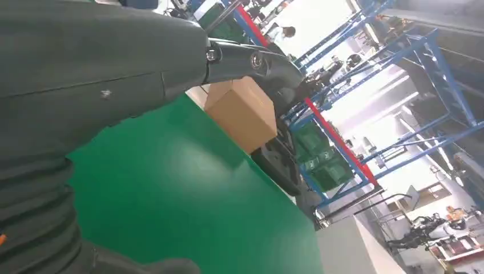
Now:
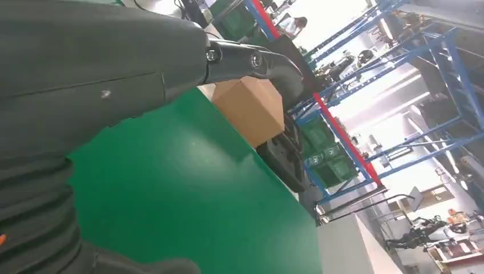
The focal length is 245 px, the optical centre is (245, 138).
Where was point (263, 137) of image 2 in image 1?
[257, 143]
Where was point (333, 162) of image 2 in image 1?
[328, 165]
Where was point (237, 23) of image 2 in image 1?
[226, 34]
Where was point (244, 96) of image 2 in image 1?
[236, 104]
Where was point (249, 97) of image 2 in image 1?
[240, 104]
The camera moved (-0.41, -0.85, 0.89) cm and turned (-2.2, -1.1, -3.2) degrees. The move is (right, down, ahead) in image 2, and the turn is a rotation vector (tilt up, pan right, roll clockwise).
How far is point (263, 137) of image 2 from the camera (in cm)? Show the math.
Match in image 1: (257, 143)
Lens distortion: small
Corrected for the turn = (257, 143) rotated by (2.2, 1.1, 3.2) degrees = (262, 134)
Disparity in y = 134 - 137 = -3 px, too small to triangulate
Depth by eye ≈ 72.1 cm
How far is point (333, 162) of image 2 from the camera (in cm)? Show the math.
Match in image 1: (328, 165)
Lens distortion: small
Corrected for the turn = (328, 165) rotated by (2.2, 1.1, 3.2) degrees = (332, 160)
Disparity in y = 160 - 162 = -2 px, too small to triangulate
Depth by eye ≈ 257.0 cm
